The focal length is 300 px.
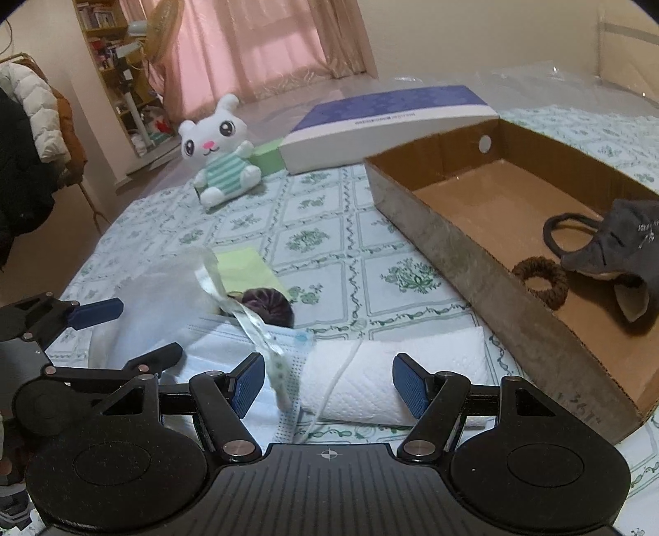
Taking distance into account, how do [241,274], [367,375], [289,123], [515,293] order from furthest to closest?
[289,123] > [241,274] > [367,375] > [515,293]

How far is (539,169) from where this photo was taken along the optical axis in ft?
0.981

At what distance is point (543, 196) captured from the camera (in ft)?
0.922

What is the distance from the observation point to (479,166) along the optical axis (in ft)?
1.169

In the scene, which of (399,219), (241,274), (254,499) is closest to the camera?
(254,499)

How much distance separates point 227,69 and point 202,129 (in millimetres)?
1696

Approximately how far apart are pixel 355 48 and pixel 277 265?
179.4 cm

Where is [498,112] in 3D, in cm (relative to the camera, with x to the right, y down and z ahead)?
(36.4, -36.8, 51.2)

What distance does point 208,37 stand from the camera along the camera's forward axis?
1411mm

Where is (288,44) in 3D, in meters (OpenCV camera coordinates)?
(-0.260, -1.510, 1.495)

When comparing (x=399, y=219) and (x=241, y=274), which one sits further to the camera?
(x=241, y=274)

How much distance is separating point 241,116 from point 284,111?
49.5cm

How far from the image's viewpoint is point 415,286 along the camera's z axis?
25.2cm

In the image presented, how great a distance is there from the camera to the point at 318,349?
19.7 cm

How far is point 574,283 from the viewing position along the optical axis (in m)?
0.196

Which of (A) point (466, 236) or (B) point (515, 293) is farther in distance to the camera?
(A) point (466, 236)

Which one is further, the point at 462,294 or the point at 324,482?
the point at 462,294

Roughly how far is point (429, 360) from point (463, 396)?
0.091 meters

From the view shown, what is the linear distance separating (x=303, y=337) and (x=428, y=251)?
0.427 feet

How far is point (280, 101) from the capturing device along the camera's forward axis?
1422 millimetres

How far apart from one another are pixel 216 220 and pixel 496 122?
1.437 ft

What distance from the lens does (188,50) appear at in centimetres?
145.3

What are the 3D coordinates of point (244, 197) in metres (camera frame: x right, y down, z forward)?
(-0.143, -0.148, 0.494)
